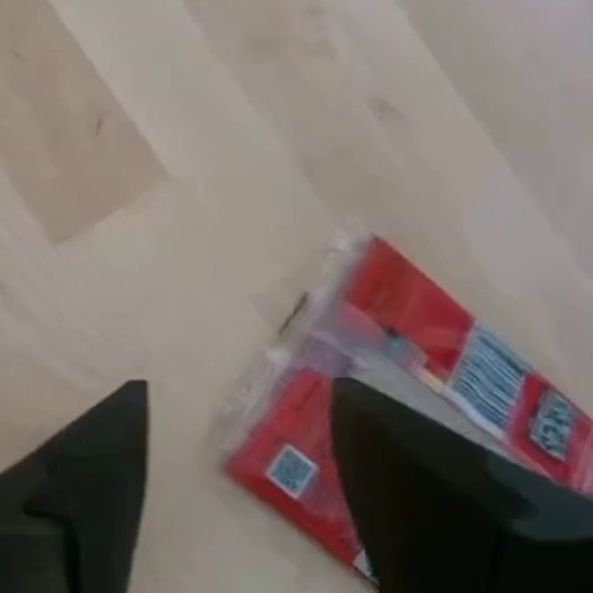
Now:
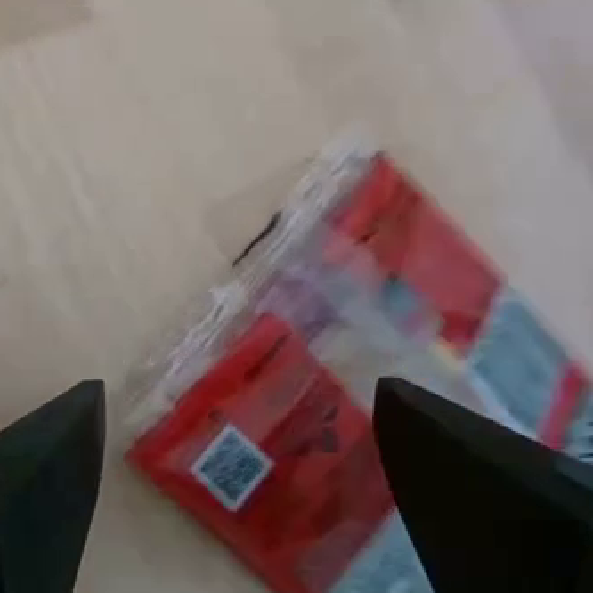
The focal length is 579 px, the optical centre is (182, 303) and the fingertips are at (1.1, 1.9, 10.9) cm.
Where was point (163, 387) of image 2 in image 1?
[241, 423]
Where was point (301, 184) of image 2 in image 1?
[323, 269]
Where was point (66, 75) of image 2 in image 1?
[159, 222]
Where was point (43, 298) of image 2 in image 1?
[159, 374]
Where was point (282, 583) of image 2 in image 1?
[333, 546]
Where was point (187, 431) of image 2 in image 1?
[260, 450]
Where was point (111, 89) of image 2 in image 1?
[188, 226]
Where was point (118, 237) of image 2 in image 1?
[201, 327]
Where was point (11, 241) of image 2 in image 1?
[136, 340]
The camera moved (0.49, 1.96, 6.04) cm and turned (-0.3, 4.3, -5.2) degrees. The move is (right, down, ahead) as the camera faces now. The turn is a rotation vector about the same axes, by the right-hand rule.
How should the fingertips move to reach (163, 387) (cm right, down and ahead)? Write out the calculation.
In image 1: (241, 423)
Lens distortion: small
Corrected for the turn = (241, 423) rotated by (0.3, -4.3, 5.2) degrees = (186, 422)
Parallax in y = 422 − 387 = 35 px
Pixels from centre = 422 − 303 = 119 px
Depth = (focal length × move down − pixels from centre × move ahead) / parallax = (579 × 1.96 − 119 × 6.04) / 35 = (1134.84 − 718.76) / 35 = 416.08 / 35 = 11.9 cm
Right of the camera = (x − centre x) × depth / focal length = (163 − 182) × 11.9 / 579 = -0.4 cm
Down from the camera = (y − centre y) × depth / focal length = (387 − 303) × 11.9 / 579 = 1.7 cm
Offset = (right, down, depth) − fingertips = (-0.4, 1.7, 11.9) − (1.1, 1.9, 10.9) = (-1.5, -0.2, 1.0) cm
Between the fingers? maybe
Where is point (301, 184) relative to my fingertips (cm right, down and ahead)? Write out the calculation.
In image 1: (323, 269)
Lens distortion: small
Corrected for the turn = (323, 269) rotated by (0.3, -4.3, 5.2) degrees = (280, 277)
Parallax in y = 277 − 184 = 93 px
Pixels from centre = 277 − 303 = -26 px
Depth = (focal length × move down − pixels from centre × move ahead) / parallax = (579 × 1.96 − (-26) × 6.04) / 93 = (1134.84 − (-157.04)) / 93 = 1291.88 / 93 = 13.9 cm
Right of the camera = (x − centre x) × depth / focal length = (301 − 182) × 13.9 / 579 = 2.9 cm
Down from the camera = (y − centre y) × depth / focal length = (184 − 303) × 13.9 / 579 = -2.9 cm
Offset = (right, down, depth) − fingertips = (2.9, -2.9, 13.9) − (1.1, 1.9, 10.9) = (1.8, -4.8, 3.0) cm
Between the fingers? no
